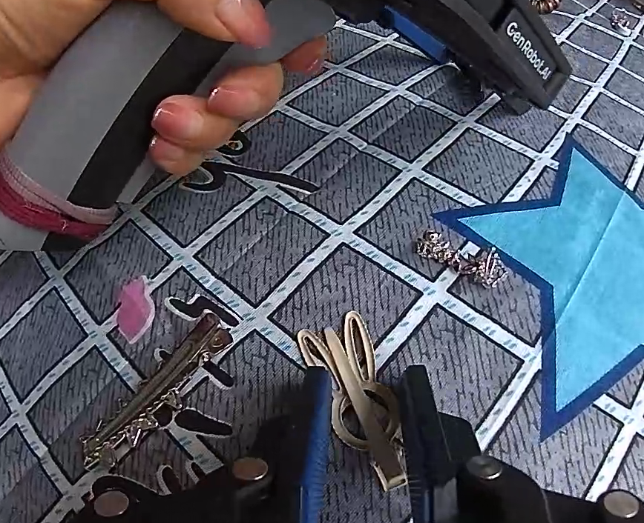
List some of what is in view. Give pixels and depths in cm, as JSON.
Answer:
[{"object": "silver alligator clip", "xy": [160, 400], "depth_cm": 12.7}, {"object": "pale gold hair clip", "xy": [364, 407], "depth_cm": 12.3}]

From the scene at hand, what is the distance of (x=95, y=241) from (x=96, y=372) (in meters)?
0.059

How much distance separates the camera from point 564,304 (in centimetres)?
13.7

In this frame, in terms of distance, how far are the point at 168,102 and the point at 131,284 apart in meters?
0.076

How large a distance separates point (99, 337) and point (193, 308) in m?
0.037

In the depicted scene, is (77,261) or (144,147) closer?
(144,147)

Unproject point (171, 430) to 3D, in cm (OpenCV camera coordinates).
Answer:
(-4.6, 5.0, 12.6)

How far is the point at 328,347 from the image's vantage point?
135 millimetres

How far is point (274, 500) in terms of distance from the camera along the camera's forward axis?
7.4 centimetres

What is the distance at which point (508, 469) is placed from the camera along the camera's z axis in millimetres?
73

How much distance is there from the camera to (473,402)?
123mm

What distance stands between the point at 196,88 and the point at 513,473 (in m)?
0.117

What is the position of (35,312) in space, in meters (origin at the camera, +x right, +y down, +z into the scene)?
(-0.115, 0.020, 0.155)

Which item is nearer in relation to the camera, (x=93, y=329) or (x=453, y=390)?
(x=453, y=390)

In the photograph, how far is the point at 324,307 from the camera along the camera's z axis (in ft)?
0.480

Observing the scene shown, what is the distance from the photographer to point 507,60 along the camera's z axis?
10.8 centimetres

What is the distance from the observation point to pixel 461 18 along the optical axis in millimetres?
90

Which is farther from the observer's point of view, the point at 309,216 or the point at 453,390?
the point at 309,216
